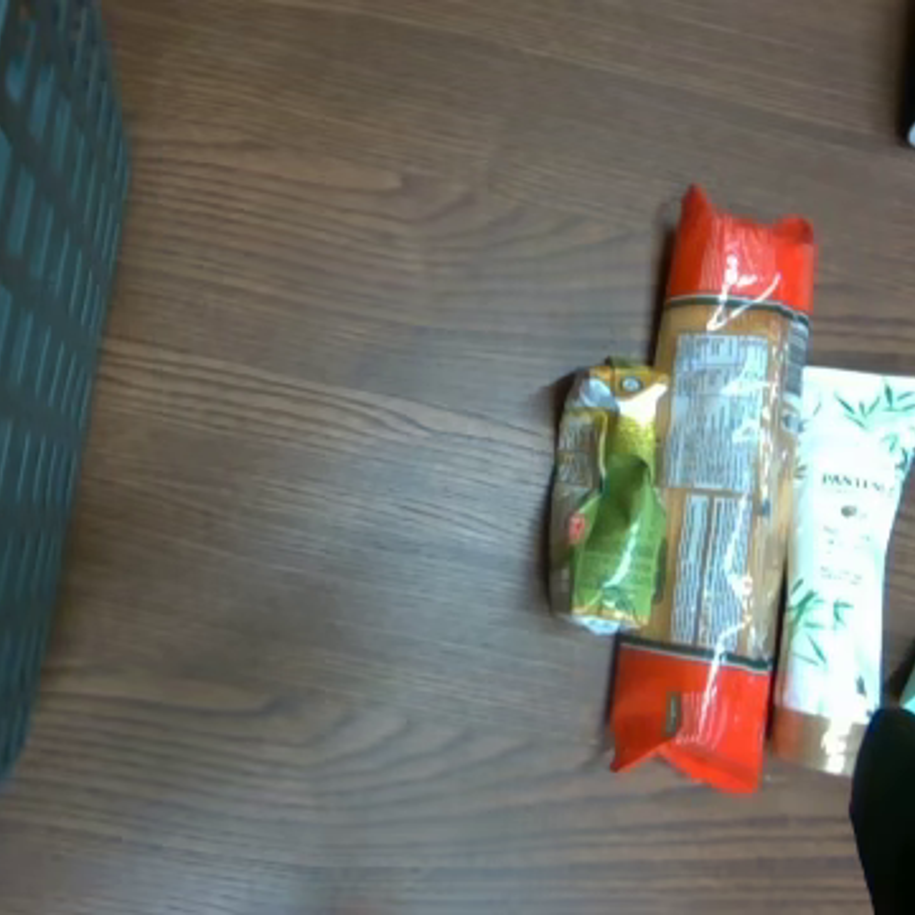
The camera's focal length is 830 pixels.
longest extent of the green packet @ (x=606, y=532)	12.5 centimeters
the green packet @ (x=606, y=532) width, estimated	5.5 centimeters
